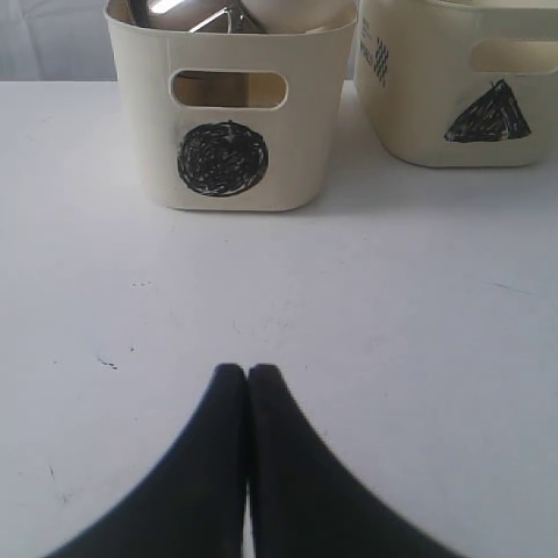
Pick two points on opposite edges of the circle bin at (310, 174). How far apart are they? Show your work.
Physical span ≈ 15.3 cm
Opposite edges: (122, 104), (337, 107)
Apparent span = sqrt((337 - 122)^2 + (107 - 104)^2) = 215 px
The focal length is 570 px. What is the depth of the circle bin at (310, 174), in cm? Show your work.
Depth = focal length * physical span / apparent span = 570 * 15.3 / 215 = 40.6 cm
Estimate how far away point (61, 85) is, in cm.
68.0
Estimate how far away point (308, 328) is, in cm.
35.3
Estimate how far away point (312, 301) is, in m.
0.375
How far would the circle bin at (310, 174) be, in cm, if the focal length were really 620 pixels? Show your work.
Depth = focal length * physical span / apparent span = 620 * 15.3 / 215 = 44.1 cm
